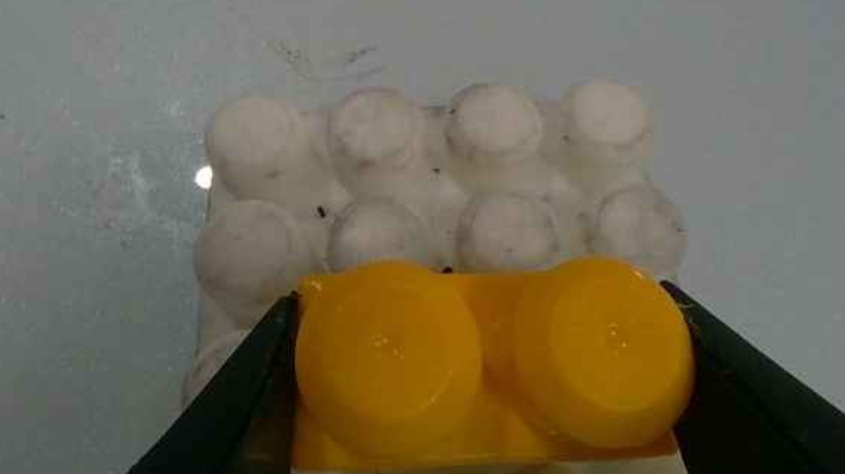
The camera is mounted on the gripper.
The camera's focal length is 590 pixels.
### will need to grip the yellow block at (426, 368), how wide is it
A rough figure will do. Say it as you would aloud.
three centimetres

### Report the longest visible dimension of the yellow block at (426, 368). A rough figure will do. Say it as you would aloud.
five centimetres

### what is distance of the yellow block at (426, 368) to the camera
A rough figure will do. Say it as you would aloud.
eight centimetres

